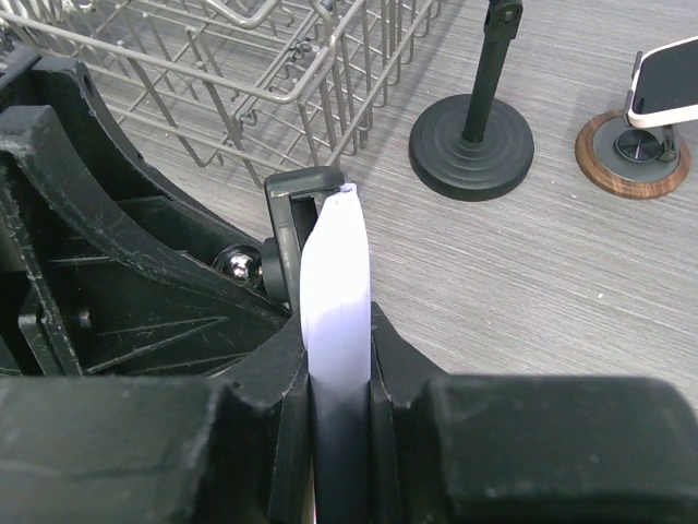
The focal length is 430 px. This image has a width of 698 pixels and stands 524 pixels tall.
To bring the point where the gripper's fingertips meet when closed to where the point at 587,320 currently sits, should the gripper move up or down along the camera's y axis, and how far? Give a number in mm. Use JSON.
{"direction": "down", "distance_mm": 27}

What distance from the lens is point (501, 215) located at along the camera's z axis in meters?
0.367

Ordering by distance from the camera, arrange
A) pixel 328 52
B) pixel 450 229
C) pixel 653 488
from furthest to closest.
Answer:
pixel 450 229 > pixel 328 52 > pixel 653 488

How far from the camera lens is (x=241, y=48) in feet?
1.555

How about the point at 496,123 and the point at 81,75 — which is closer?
the point at 81,75

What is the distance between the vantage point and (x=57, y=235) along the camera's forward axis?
116 millimetres

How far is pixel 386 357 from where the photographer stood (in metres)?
0.093

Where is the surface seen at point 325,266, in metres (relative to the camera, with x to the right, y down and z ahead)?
(-0.005, 0.001, 0.085)

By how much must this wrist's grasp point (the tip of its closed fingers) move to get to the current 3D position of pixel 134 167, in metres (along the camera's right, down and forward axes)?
(-0.077, -0.052, 0.007)

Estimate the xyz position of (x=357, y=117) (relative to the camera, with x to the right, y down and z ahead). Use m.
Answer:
(0.005, -0.106, 0.315)

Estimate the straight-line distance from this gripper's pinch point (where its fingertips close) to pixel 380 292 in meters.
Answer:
0.203

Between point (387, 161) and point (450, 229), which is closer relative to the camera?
point (450, 229)

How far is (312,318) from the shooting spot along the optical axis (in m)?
0.084

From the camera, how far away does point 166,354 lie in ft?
0.499

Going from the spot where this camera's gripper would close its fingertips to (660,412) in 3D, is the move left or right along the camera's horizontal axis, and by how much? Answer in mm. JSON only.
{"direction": "right", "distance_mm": 26}

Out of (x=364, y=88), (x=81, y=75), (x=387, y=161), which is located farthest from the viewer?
(x=364, y=88)

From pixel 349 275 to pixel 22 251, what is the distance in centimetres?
8.5

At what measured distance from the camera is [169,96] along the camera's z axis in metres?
0.445

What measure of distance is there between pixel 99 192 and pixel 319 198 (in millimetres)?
66

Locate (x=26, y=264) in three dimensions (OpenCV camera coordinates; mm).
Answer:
(-83, 1, 108)

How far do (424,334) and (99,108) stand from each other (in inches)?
10.25

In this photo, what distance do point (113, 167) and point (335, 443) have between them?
0.128 meters

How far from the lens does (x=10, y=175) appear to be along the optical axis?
0.315 feet

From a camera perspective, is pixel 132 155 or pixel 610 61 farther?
pixel 610 61

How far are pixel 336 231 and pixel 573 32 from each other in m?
0.481

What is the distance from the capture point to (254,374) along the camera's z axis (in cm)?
8.2

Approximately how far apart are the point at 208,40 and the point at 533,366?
475mm
